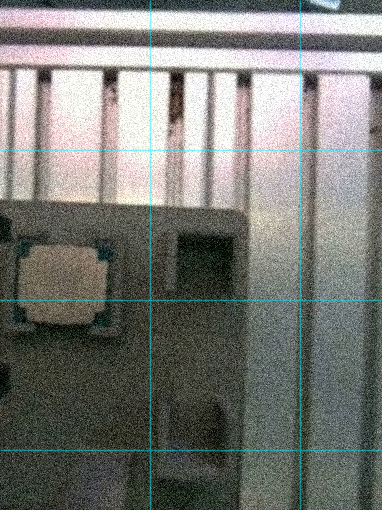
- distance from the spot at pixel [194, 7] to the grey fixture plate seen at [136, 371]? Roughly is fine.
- about 42 inches
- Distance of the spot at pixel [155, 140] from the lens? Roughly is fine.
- about 11 inches
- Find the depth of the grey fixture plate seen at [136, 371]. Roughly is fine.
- about 10 inches
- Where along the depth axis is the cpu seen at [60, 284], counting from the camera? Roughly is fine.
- about 10 inches
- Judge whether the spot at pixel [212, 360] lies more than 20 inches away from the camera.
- no
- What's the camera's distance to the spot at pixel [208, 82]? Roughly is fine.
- about 11 inches
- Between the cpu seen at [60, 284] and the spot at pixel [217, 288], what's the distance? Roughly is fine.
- about 3 inches
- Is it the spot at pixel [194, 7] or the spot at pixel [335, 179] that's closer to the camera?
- the spot at pixel [335, 179]
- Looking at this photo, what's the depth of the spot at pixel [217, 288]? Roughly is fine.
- about 10 inches
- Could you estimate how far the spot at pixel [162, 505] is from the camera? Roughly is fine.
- about 10 inches
